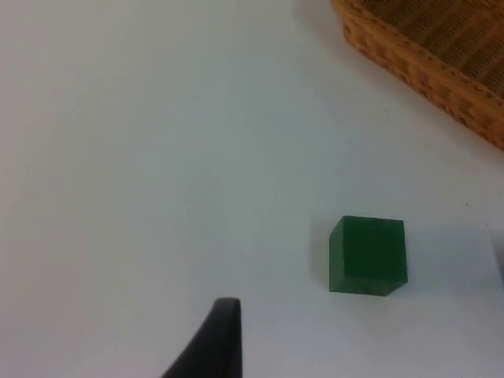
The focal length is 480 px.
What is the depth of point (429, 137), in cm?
47.2
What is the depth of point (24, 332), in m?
0.368
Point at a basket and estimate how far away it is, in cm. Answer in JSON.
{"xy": [442, 46], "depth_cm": 50.9}
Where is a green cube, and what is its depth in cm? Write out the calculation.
Location: (366, 246)
Edges: (367, 294), (370, 218)
Span in the image = sqrt((370 - 367)^2 + (294 - 218)^2) = 76 px
Actual span ≈ 6.3 cm
Depth = focal length * actual span / span in the image = 480 * 6.3 / 76 = 39.8 cm
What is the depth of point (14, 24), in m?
0.491
